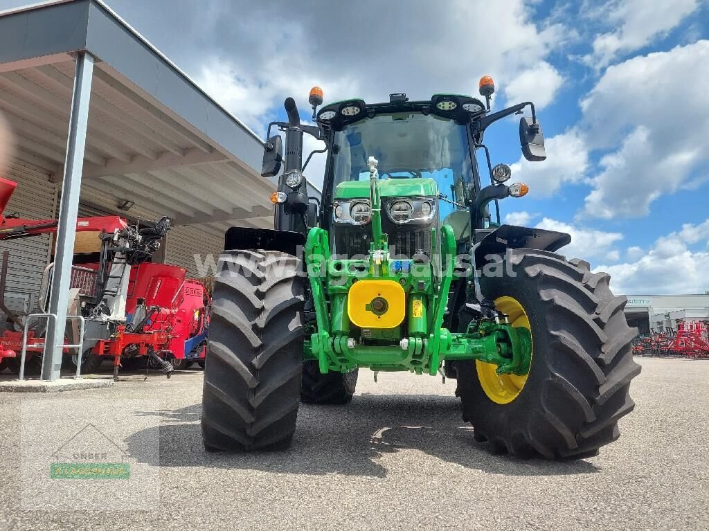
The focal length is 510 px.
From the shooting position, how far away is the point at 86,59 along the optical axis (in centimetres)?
799

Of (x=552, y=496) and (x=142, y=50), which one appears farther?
(x=142, y=50)

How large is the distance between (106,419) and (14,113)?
31.6 ft

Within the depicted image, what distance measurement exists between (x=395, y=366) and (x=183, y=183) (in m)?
13.3

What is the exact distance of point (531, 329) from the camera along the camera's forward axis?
3.12 m

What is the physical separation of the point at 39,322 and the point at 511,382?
8110 mm

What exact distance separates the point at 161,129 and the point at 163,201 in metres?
5.05

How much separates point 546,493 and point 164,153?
1272cm

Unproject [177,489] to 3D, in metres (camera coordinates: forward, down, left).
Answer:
(2.44, 1.08, 0.85)

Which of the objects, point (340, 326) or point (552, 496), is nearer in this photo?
point (552, 496)

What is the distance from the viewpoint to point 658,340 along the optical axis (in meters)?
29.2

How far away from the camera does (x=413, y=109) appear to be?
4.59 m

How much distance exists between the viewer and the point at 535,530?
2.00m

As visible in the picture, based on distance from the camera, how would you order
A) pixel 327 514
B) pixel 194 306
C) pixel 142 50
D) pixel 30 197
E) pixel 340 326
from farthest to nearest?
pixel 30 197, pixel 194 306, pixel 142 50, pixel 340 326, pixel 327 514

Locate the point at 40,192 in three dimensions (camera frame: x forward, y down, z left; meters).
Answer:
(13.58, -1.95, 8.44)

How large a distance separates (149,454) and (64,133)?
11.4 metres

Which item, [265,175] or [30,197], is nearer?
[265,175]

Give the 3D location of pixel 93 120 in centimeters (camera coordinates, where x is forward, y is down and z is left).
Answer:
(1119, -322, 579)

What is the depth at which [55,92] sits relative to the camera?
33.2 feet

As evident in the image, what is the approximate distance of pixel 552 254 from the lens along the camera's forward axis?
3.40 m

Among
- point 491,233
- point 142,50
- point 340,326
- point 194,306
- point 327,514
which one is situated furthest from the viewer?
point 194,306

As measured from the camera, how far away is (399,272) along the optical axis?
121 inches

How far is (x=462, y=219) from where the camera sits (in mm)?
4520
